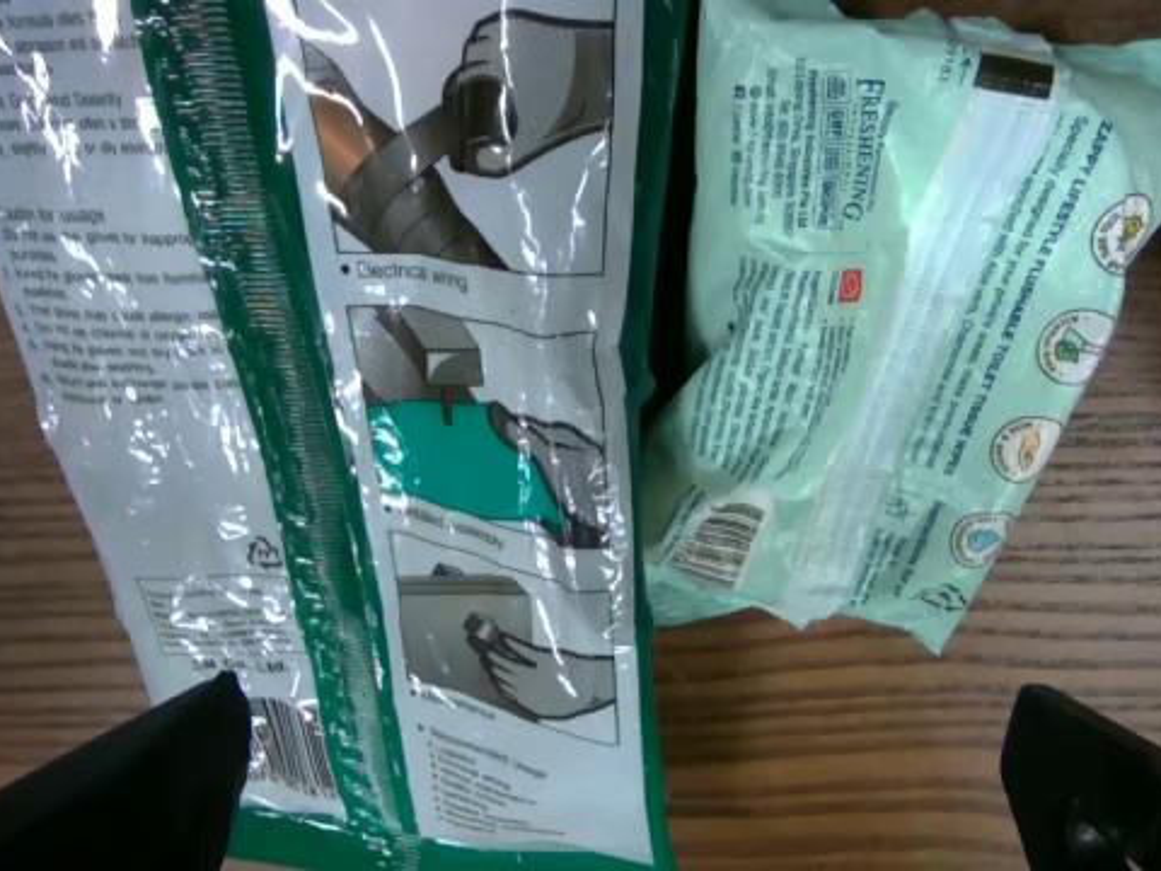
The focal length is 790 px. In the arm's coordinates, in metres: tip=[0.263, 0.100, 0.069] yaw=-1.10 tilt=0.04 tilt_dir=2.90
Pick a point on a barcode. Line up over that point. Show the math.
Barcode: at (717, 545)
Where the gripper would land: (633, 522)
Offset right in the picture ~ 0.016 m
Offset up in the picture ~ -0.011 m
Picture right, in the arm's axes = (cos(yaw), sin(yaw)) = (cos(-1.10), sin(-1.10)) = (0.454, -0.891)
Picture up, in the arm's axes = (-sin(yaw), cos(yaw)) = (0.891, 0.454)
Move = offset right * picture right + offset up * picture up = 0.016 * (0.454, -0.891) + (-0.011) * (0.891, 0.454) = (-0.003, -0.019) m
New position = tip + move = (0.263, 0.100) + (-0.003, -0.019) = (0.260, 0.081) m
Length of the move = sqrt((-0.003)**2 + (-0.019)**2) = 0.019 m
Lined up before the move (within 0.02 m)? 0.019 < 0.02, so yes
